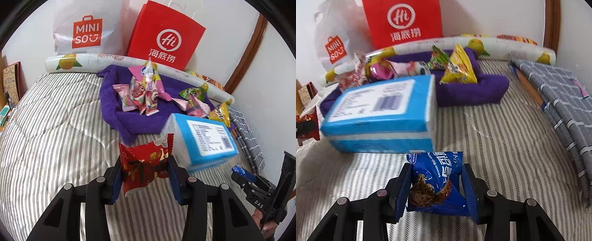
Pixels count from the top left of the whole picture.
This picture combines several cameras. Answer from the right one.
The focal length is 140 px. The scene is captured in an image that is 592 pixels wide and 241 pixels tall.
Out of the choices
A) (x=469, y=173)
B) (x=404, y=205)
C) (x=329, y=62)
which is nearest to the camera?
(x=404, y=205)

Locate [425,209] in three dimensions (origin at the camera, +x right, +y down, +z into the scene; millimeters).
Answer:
(-13, 67, 88)

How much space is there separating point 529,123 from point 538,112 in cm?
4.3

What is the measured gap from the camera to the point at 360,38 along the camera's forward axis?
33.9cm

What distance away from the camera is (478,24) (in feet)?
1.396

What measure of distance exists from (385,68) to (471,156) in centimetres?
27.5

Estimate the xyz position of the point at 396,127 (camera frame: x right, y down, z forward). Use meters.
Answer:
(-0.046, 0.006, 0.126)

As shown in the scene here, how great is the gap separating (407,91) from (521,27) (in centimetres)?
57.8

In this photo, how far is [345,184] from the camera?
127 mm

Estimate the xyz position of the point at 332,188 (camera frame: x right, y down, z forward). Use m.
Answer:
(-0.150, 0.087, 0.121)

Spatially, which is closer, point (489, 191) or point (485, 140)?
point (489, 191)

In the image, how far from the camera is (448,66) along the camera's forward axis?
21.4 centimetres

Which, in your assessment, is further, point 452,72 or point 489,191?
point 452,72

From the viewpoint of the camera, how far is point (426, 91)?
0.146 meters

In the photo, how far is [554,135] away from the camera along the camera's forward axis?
16.1 cm

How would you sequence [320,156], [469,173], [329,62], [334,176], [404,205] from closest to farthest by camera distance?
[404,205] < [469,173] < [334,176] < [320,156] < [329,62]

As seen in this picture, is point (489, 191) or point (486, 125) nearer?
point (489, 191)

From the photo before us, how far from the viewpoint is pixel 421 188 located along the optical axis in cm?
9.7

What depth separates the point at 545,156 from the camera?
138 mm

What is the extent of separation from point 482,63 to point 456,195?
0.352 m

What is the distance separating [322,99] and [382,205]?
47.2 cm

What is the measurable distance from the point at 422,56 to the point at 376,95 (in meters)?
0.246

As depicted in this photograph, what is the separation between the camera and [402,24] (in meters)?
0.327
